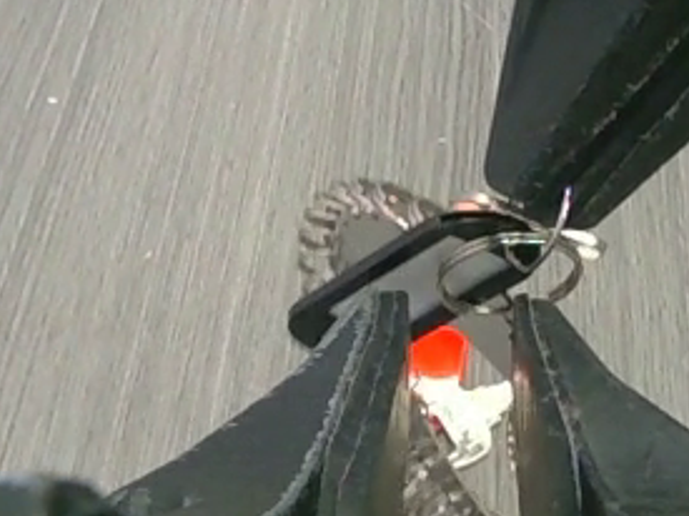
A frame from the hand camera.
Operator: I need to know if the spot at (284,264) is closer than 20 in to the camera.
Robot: yes
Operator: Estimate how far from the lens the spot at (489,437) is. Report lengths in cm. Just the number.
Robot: 29.2
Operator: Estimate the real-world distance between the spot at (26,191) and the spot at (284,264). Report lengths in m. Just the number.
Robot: 0.104
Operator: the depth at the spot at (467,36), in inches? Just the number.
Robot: 15.1
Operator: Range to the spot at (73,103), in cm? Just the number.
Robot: 39.4
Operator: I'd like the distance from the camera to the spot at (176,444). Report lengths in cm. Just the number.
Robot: 30.7
